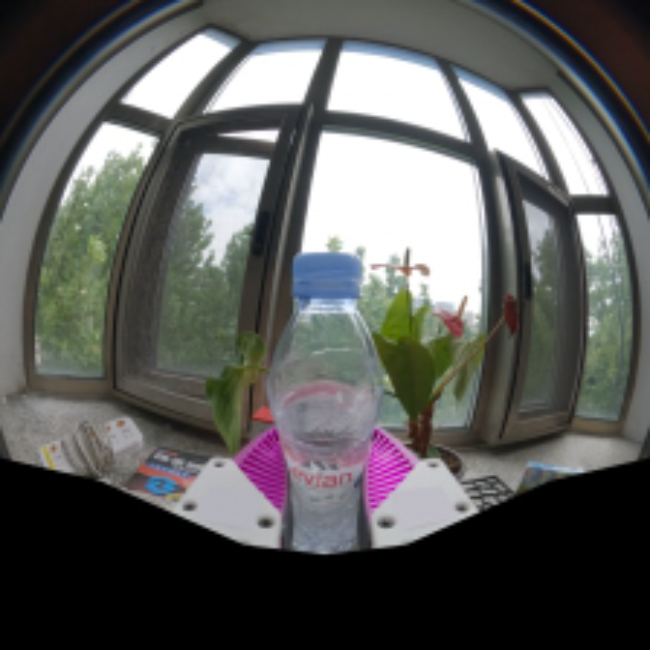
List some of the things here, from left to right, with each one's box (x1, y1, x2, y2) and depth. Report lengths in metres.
1. magazine: [122, 447, 212, 511], 0.362 m
2. window: [157, 154, 267, 374], 0.719 m
3. window: [302, 133, 485, 427], 0.733 m
4. potted red flower plant: [371, 250, 519, 479], 0.319 m
5. black grid object: [461, 476, 514, 511], 0.415 m

